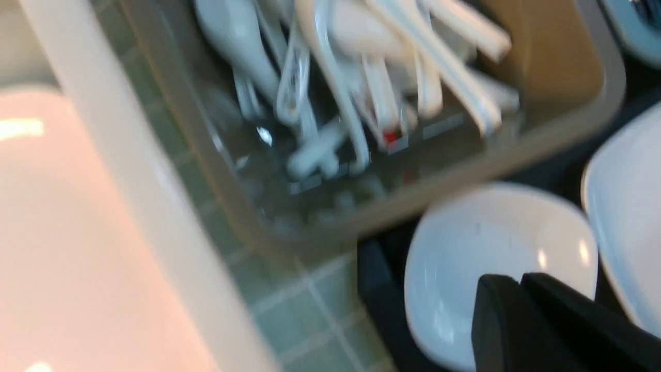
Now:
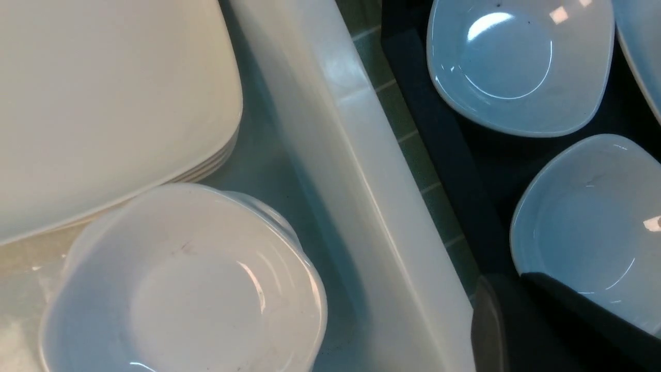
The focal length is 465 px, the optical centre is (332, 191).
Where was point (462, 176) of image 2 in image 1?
out of view
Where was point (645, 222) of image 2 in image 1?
out of view
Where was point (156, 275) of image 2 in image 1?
out of view
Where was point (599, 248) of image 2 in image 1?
out of view
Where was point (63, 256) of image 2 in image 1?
out of view
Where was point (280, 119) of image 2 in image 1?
out of view
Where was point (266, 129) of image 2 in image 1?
out of view
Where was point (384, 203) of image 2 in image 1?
out of view
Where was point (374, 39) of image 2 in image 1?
[355, 272]
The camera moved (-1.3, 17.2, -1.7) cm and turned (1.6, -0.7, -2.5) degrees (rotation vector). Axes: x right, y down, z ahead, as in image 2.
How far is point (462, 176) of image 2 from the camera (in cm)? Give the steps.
Match in image 1: out of view, so can't triangulate
Estimated depth ≈ 30.7 cm
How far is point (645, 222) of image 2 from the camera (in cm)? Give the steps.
Match in image 1: out of view, so can't triangulate
Estimated depth ≈ 32.9 cm
